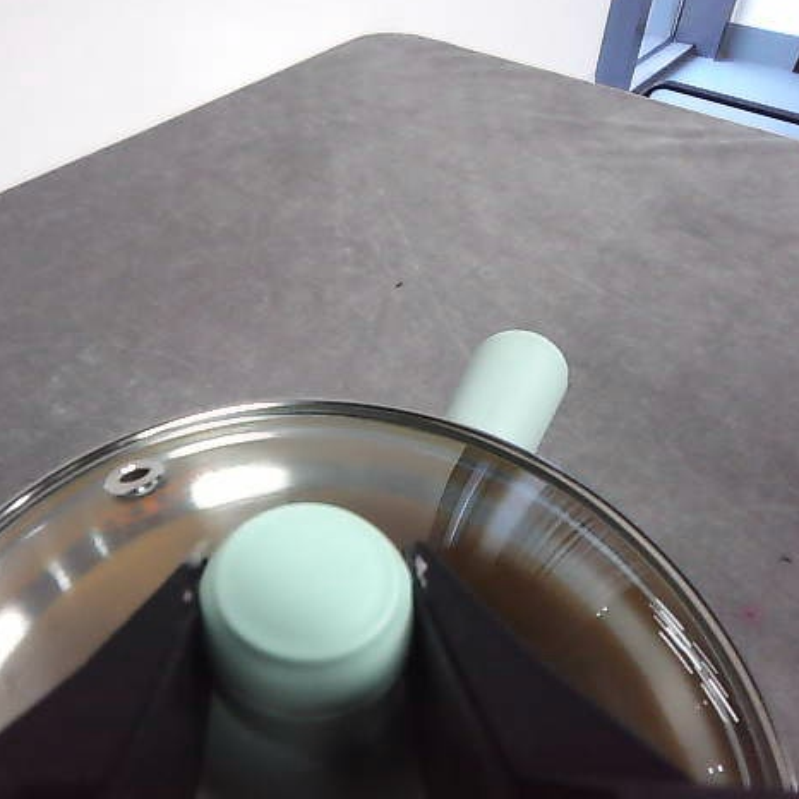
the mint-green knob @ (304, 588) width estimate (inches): 1
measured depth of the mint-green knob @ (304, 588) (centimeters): 11
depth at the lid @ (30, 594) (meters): 0.17
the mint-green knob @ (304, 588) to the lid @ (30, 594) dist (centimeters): 8
